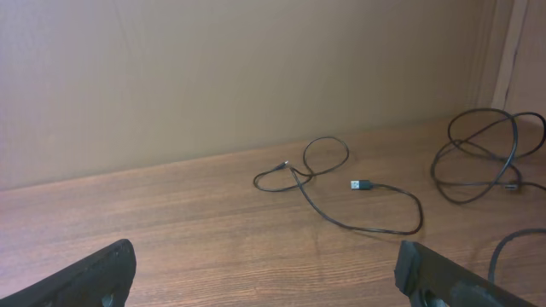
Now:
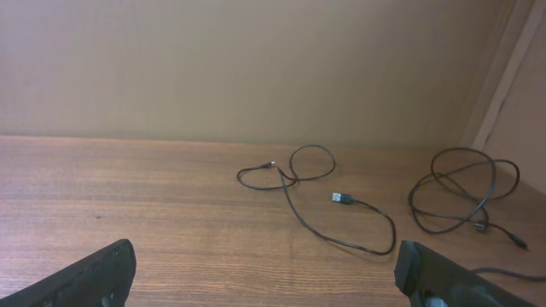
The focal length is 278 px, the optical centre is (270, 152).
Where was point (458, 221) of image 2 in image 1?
[486, 186]
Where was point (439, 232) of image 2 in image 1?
[468, 200]
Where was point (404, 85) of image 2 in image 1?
[405, 58]
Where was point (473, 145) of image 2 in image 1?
[492, 104]
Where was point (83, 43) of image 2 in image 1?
[87, 85]
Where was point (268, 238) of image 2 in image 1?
[292, 238]
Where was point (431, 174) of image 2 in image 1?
[450, 142]
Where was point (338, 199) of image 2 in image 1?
[357, 186]
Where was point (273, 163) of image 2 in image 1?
[287, 163]
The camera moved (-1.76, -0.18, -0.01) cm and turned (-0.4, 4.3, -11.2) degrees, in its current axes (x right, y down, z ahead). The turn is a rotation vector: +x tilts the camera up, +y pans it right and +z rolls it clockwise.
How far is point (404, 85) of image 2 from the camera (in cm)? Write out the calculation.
In image 1: (405, 58)
Lens distortion: small
With the camera's turn undone = (405, 58) rotated by (0.4, -4.3, 11.2) degrees = (396, 84)
Disparity in x = 396 - 404 = -8 px, too small to triangulate
Depth by eye ~ 59.6 cm
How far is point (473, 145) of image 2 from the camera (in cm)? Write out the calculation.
In image 1: (492, 104)
Lens distortion: small
With the camera's turn undone = (492, 104) rotated by (0.4, -4.3, 11.2) degrees = (465, 144)
Disparity in x = 465 - 473 = -8 px, too small to triangulate
Depth by eye ~ 66.6 cm
